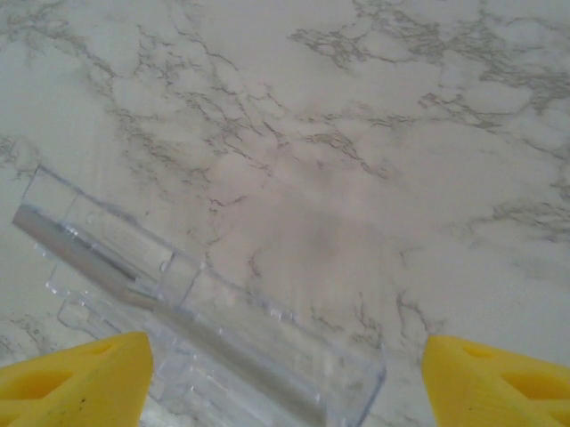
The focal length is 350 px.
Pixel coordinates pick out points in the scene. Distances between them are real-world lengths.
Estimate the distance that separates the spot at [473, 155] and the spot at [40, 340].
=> roughly 351 mm
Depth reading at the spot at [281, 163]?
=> It's roughly 258 mm from the lens.
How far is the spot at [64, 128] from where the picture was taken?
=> I'd say 322 mm.
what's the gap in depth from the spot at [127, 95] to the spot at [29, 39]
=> The gap is 51 mm.
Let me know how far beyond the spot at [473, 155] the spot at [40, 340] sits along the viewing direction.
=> My estimate is 54 mm.
